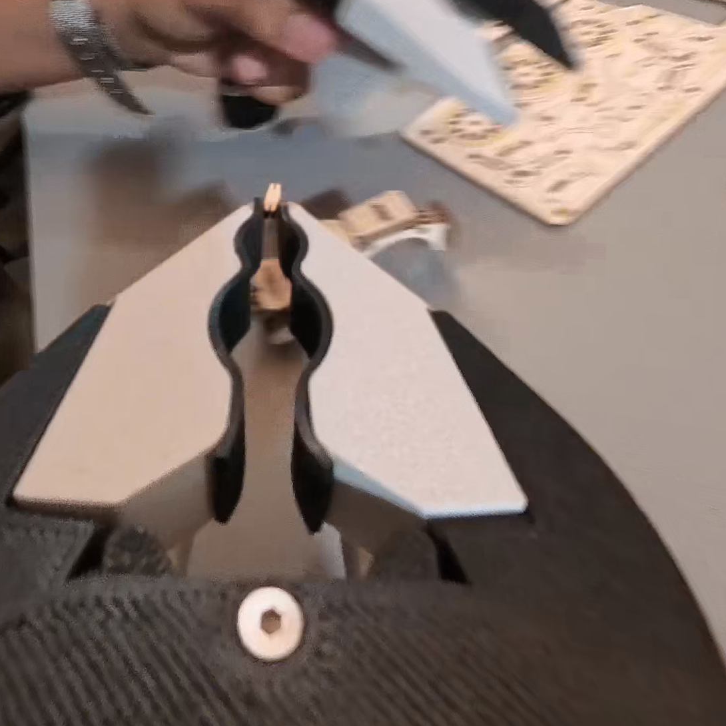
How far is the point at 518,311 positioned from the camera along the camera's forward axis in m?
0.215

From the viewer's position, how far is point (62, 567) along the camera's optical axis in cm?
5.9

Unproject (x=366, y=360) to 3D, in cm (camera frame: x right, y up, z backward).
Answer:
(0.0, 0.1, -8.7)

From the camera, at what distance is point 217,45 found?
0.714ft

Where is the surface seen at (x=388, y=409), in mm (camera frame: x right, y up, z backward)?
(3, -6, -80)

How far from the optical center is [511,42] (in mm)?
279

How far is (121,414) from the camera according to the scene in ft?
0.240

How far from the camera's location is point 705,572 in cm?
17.7

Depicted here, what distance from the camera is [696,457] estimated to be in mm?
189

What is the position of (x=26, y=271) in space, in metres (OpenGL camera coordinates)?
(-0.255, 0.068, -0.366)

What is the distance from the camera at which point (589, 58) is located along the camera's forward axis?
10.37 inches

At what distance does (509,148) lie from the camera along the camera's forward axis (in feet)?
0.806
